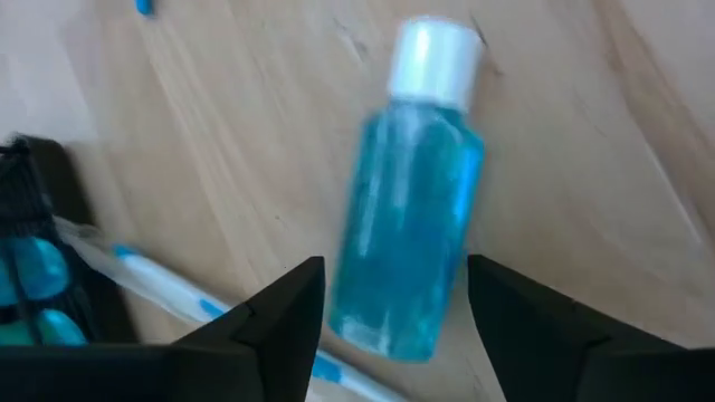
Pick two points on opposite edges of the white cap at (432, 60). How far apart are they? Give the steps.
Actual span: about 2.2 cm
Opposite edges: (393, 53), (477, 69)
Apparent span = sqrt((477 - 393)^2 + (69 - 53)^2) = 86 px
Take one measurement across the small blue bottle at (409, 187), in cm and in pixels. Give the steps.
Actual span: about 3.3 cm
Opposite edges: (354, 176), (473, 200)
Apparent span = sqrt((473 - 354)^2 + (200 - 176)^2) = 121 px
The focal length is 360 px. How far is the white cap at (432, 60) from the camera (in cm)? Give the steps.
Distance = focal length * actual span / apparent span = 360 * 2.2 / 86 = 9.2 cm
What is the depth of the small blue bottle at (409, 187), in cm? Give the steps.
Distance = focal length * actual span / apparent span = 360 * 3.3 / 121 = 9.8 cm
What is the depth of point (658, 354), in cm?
4.5
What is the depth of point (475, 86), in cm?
10.5
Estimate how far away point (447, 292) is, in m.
0.099
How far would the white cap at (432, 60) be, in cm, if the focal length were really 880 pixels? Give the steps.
Distance = focal length * actual span / apparent span = 880 * 2.2 / 86 = 22.5 cm
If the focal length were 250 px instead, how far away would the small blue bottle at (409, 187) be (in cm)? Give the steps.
Distance = focal length * actual span / apparent span = 250 * 3.3 / 121 = 6.8 cm
